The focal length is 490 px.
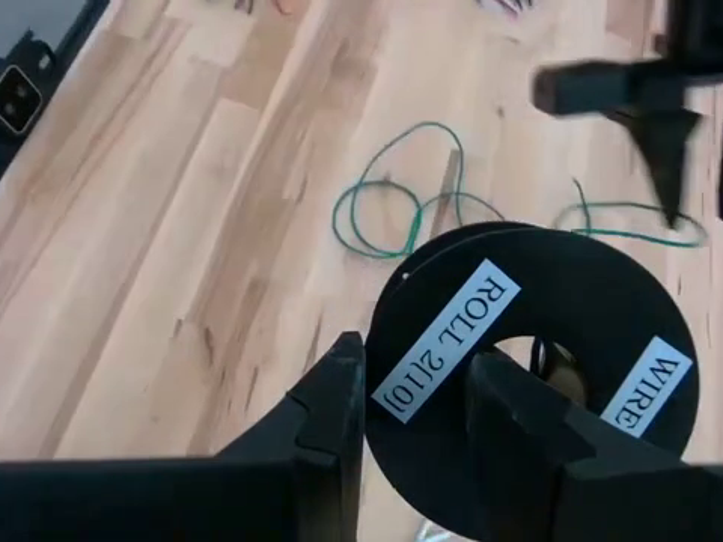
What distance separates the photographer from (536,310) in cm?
10.7

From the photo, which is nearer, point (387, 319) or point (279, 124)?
point (387, 319)

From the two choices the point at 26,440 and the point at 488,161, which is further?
the point at 488,161

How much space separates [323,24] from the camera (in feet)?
1.629

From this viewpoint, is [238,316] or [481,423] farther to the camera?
[238,316]

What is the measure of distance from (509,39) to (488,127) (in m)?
0.116

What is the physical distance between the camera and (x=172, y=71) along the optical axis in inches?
18.22

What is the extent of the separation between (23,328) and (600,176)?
1.691ft

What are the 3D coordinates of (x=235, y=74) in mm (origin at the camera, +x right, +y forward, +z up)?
(-120, 468, 188)

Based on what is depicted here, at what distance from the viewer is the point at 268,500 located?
1.39 inches

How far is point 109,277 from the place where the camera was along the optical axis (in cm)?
39.3

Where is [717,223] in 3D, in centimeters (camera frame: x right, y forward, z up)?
(34.3, 46.0, 4.6)

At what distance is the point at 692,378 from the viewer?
4.24 inches

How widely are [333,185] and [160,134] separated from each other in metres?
0.162

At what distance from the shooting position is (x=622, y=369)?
107mm

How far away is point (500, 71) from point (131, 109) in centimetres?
36.0

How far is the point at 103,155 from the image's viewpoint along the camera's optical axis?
428 millimetres

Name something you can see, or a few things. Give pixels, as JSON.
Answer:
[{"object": "black spool", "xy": [532, 362]}]
